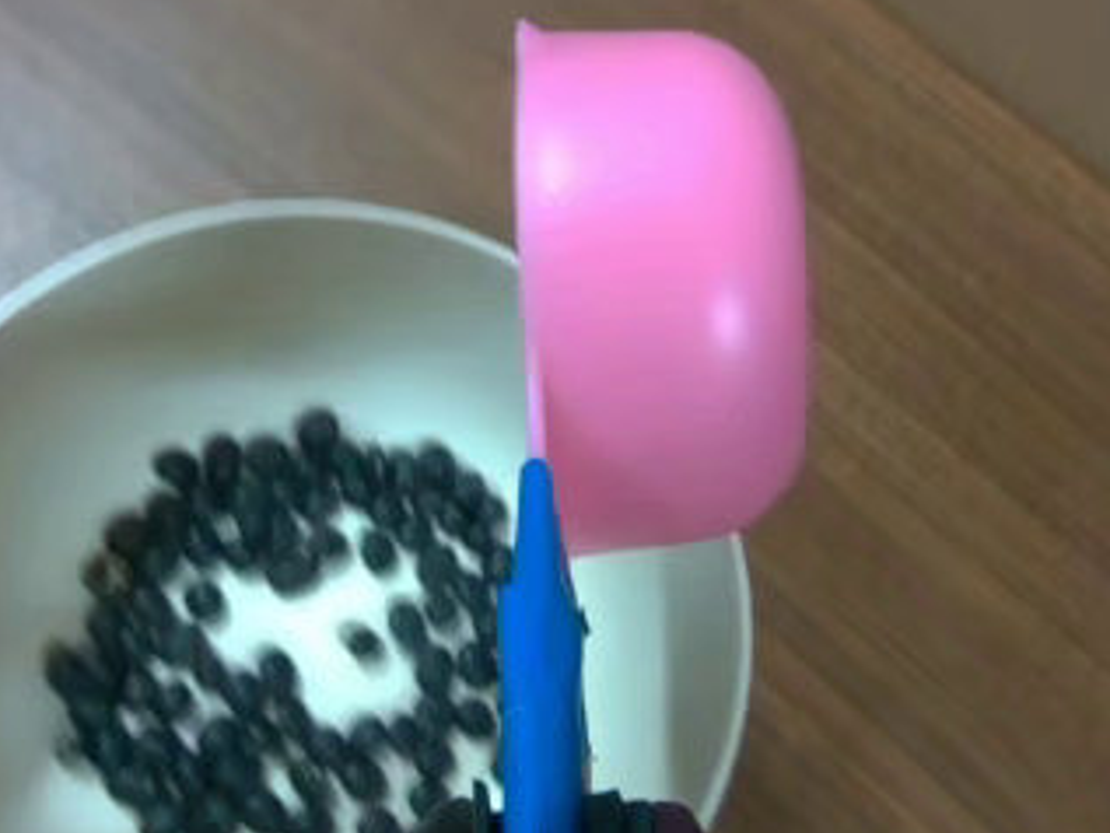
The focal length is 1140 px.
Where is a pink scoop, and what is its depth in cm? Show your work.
Location: (663, 211)
Endpoints: (653, 34), (673, 542)
Size in the image = √((673 - 653)² + (542 - 34)²) = 508 px
True size ≈ 6.1 cm
Depth = focal length × true size / size in the image = 1140 × 6.1 / 508 = 13.7 cm
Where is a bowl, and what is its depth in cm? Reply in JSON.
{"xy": [250, 309], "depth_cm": 25.9}
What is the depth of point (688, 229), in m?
0.125
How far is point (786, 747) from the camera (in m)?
0.320
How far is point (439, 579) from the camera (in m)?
0.279
